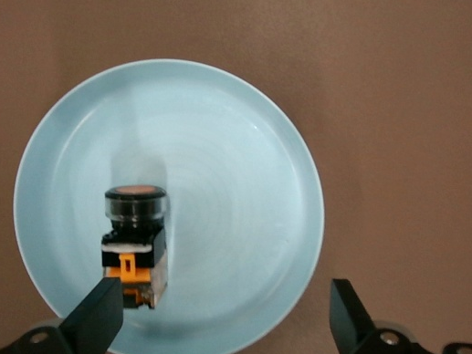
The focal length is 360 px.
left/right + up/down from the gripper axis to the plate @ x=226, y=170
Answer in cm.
Shift 0.3cm left and 5.3cm up.

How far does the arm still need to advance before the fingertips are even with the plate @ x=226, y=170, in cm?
6.4cm or so.

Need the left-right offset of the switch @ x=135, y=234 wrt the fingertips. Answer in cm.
From here, 5.2cm left.

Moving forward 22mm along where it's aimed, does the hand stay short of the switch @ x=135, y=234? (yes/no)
yes

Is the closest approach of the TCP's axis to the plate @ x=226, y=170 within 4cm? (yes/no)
no

